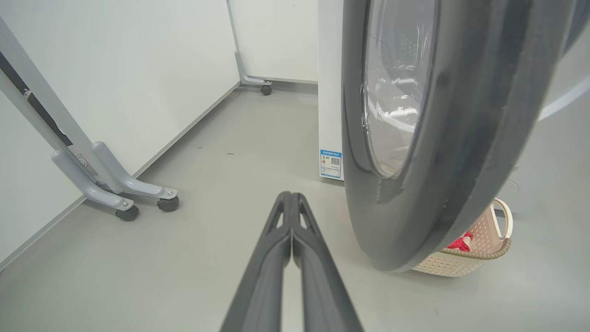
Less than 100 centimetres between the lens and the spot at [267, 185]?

Yes

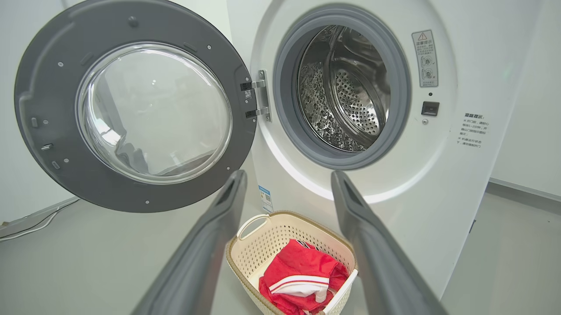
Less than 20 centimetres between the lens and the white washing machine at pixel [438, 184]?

No

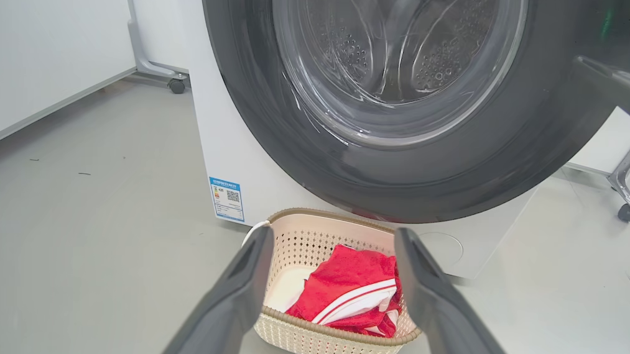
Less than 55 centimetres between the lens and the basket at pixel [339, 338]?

Yes

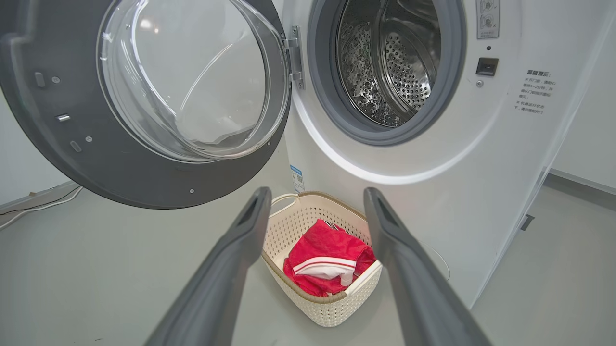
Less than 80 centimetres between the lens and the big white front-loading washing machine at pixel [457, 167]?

Yes

